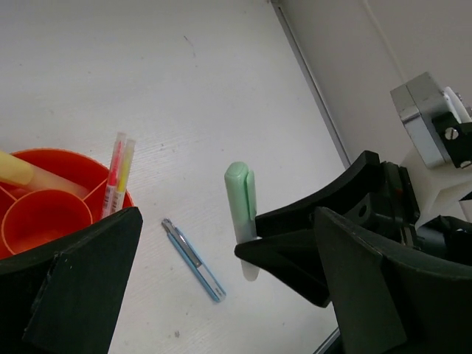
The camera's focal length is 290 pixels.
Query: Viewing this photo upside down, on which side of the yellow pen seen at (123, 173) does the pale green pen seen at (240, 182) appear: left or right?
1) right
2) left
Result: 2
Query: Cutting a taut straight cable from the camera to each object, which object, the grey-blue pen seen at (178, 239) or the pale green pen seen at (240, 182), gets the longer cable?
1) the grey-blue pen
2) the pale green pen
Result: 1
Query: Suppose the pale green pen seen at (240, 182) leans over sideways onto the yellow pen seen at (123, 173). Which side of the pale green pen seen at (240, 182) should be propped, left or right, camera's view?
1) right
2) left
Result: 2
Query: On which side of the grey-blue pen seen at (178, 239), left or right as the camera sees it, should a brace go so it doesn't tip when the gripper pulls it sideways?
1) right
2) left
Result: 1
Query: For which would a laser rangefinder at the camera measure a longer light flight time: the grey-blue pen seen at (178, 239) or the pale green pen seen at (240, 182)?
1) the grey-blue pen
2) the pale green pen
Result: 1
